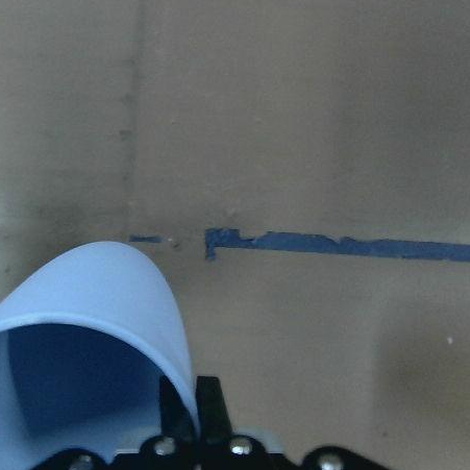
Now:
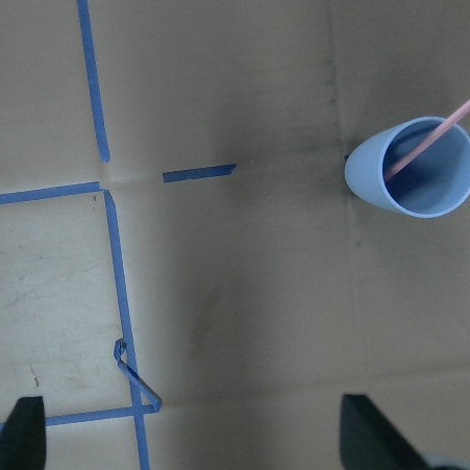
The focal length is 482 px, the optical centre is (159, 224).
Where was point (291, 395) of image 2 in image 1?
out of view
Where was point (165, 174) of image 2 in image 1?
out of view
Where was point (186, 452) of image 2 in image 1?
out of view
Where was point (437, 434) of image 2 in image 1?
out of view
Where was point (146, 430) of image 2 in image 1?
out of view
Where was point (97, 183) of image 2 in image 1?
out of view
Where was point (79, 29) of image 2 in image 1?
out of view
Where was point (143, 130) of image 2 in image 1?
out of view
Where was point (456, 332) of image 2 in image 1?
out of view
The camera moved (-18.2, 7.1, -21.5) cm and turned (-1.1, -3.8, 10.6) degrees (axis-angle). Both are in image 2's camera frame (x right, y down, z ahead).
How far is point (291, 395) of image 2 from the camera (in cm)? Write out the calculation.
Same point in image 1: out of view, so can't triangulate
Estimated depth ≈ 50.7 cm
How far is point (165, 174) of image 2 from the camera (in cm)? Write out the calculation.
Same point in image 1: out of view, so can't triangulate
Estimated depth ≈ 48.1 cm
